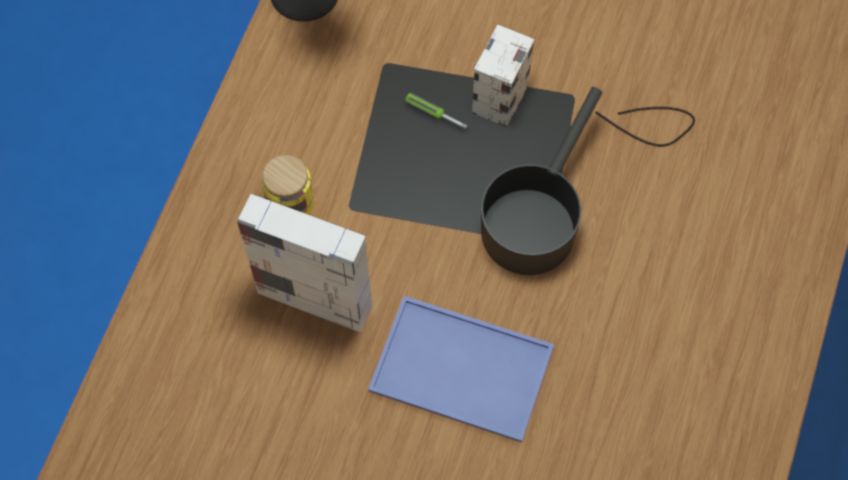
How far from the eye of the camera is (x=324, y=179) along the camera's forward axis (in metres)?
2.616

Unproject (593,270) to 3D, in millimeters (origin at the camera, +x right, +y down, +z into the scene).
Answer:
(294, 53, 2542)

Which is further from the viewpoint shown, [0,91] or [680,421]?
[0,91]

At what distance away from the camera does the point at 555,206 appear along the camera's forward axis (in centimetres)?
258.7

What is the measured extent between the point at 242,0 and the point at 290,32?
3.685 ft

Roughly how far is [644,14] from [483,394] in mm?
810

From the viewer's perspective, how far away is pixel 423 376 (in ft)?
8.079

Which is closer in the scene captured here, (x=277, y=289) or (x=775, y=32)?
(x=277, y=289)

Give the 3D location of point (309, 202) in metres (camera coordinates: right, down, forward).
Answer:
(-0.199, -0.065, 2.545)

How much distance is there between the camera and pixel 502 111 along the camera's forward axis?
261.2cm

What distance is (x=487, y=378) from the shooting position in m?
2.461

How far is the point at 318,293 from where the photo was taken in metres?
2.404

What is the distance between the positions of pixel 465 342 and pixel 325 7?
0.707m

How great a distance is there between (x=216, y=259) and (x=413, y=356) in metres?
0.388

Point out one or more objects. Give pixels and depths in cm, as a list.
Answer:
- jar [288,183]: 248.1 cm

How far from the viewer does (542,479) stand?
2.393 meters

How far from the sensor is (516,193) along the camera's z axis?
2.598m
